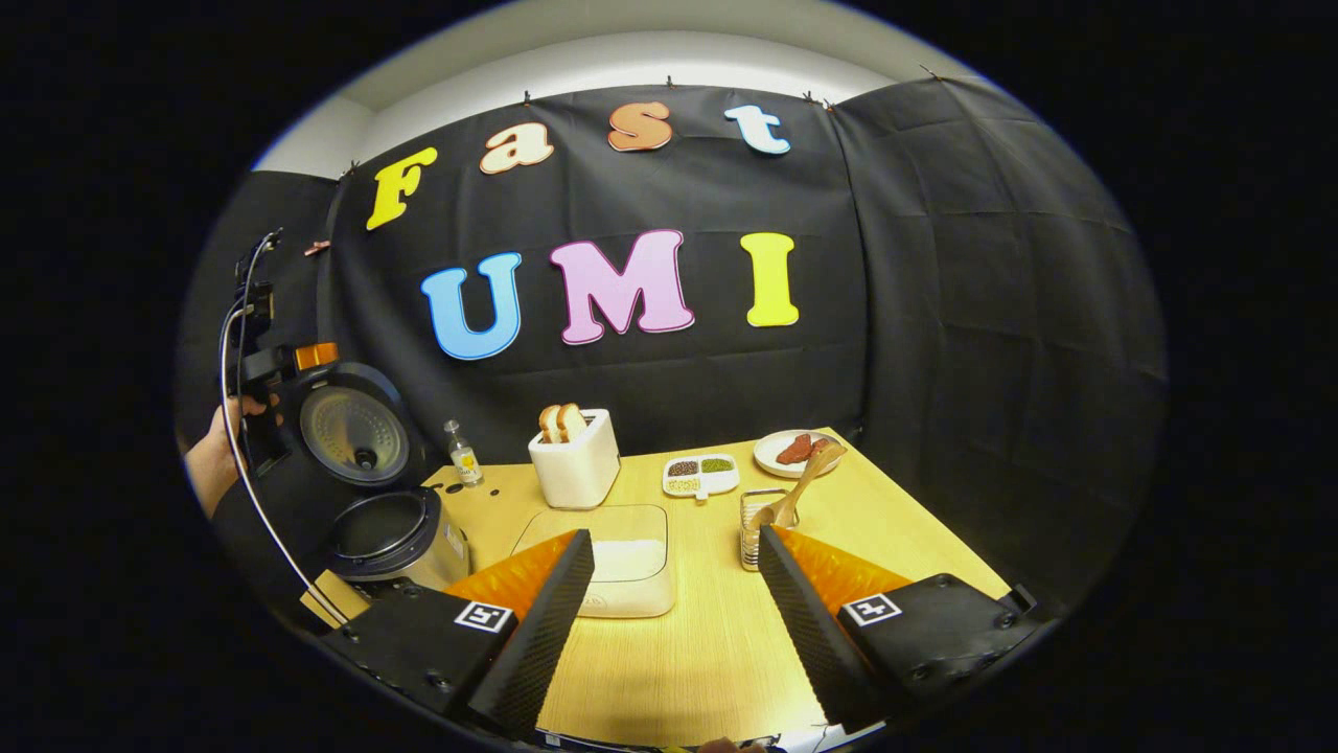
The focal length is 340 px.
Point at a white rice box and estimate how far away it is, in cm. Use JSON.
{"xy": [627, 570], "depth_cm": 41.8}
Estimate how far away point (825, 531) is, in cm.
44.0
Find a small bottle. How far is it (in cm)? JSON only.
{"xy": [461, 455], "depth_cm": 69.6}
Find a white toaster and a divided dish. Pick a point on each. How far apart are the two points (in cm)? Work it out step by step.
White toaster: at (573, 466), depth ≈ 58.7 cm
Divided dish: at (701, 475), depth ≈ 68.0 cm
Gap across the image ≈ 24.9 cm
Depth gap = 68.0 - 58.7 = 9.3 cm
Distance = √(gap across the image² + depth gap²) = √(24.9² + 9.3²) = 26.6 cm
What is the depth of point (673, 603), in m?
0.341
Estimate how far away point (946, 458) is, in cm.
73.9
